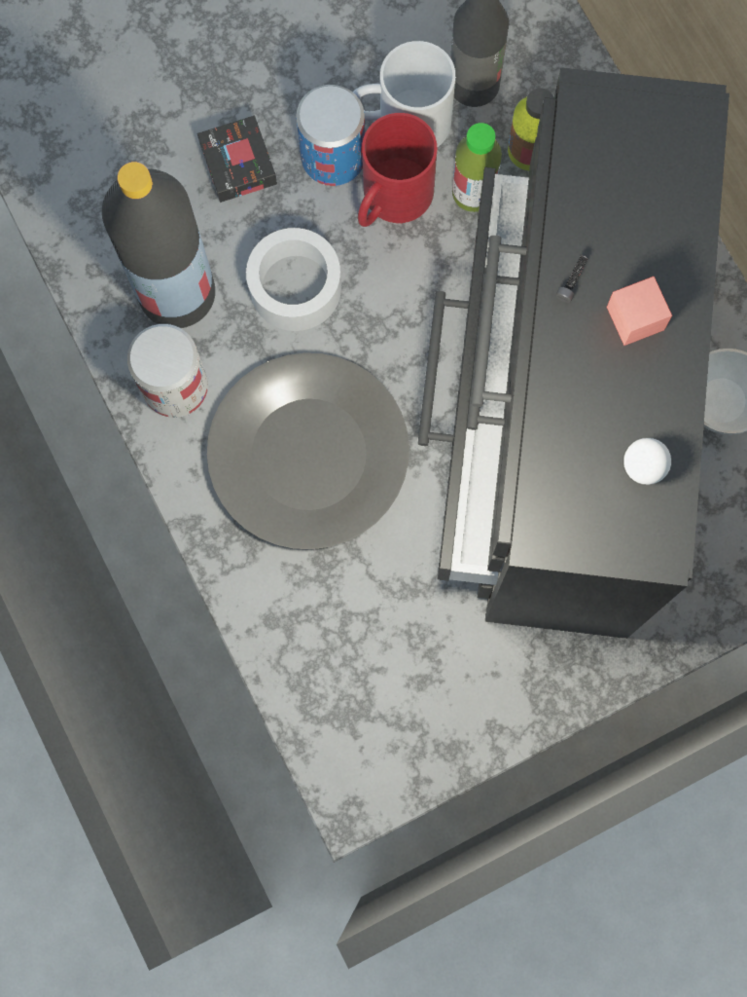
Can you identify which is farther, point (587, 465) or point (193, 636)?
point (193, 636)

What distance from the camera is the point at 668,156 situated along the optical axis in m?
1.44

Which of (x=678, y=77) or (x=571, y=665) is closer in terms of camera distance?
(x=571, y=665)

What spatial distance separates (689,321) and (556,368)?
4.99 inches

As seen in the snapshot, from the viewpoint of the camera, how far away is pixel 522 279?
1471mm

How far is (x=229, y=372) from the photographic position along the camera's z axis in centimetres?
175.3

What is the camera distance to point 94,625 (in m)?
1.87

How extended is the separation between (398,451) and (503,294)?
204 millimetres

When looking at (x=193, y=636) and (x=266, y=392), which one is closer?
(x=266, y=392)

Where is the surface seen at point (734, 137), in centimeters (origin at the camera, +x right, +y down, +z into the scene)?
(47.7, -47.6, 207.0)

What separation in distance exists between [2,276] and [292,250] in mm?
946

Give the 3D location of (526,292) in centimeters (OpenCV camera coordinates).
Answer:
(13.9, -18.7, 142.5)

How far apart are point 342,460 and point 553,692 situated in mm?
341

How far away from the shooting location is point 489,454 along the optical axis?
162.7 cm

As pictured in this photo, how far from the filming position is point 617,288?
1408 mm

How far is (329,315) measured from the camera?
1.76 m

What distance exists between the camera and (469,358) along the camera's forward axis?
1.58m
